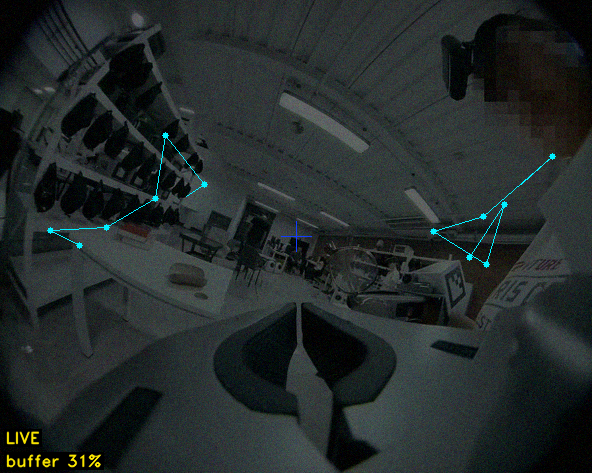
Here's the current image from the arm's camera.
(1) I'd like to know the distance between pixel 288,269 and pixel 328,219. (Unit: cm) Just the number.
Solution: 234
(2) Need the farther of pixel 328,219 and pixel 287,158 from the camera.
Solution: pixel 328,219
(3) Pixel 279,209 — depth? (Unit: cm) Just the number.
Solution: 502
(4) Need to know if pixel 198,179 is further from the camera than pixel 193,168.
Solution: yep
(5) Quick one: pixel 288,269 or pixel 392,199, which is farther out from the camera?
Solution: pixel 288,269
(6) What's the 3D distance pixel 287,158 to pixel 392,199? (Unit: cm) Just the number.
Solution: 259
